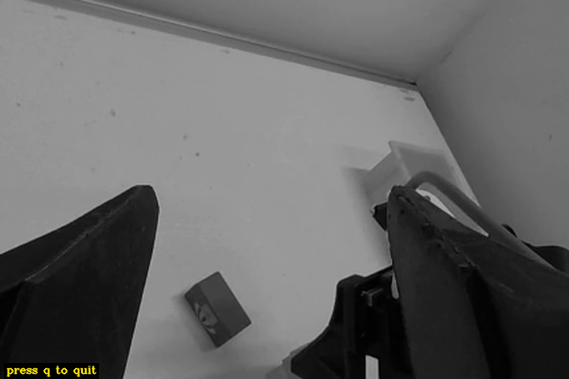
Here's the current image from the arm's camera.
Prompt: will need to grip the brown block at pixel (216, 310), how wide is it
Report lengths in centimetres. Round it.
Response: 4 centimeters

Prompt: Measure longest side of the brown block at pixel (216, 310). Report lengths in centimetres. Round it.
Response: 6 centimeters

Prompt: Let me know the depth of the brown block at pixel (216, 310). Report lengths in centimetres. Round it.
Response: 46 centimeters

